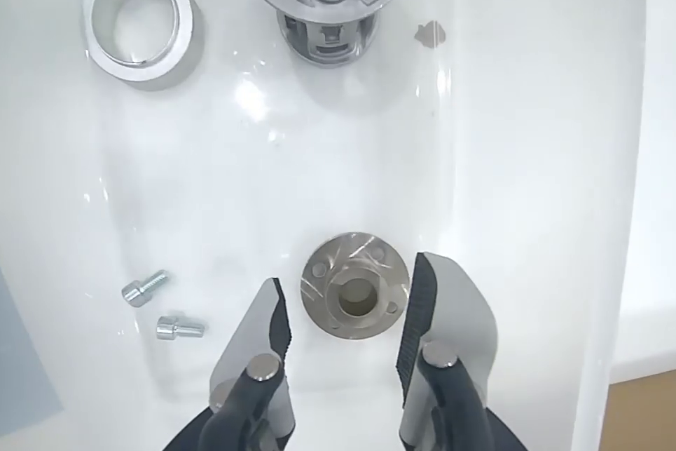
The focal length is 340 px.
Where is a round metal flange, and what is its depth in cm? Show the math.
Position in the image: (356, 280)
Edges: (354, 233), (354, 339)
Apparent span = 339 − 233 = 106 px
Physical span ≈ 5.5 cm
Depth = focal length × physical span ÷ apparent span = 340 × 5.5 ÷ 106 = 17.6 cm
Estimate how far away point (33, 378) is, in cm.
18.3
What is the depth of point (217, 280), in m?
0.18
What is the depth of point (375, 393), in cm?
19.7
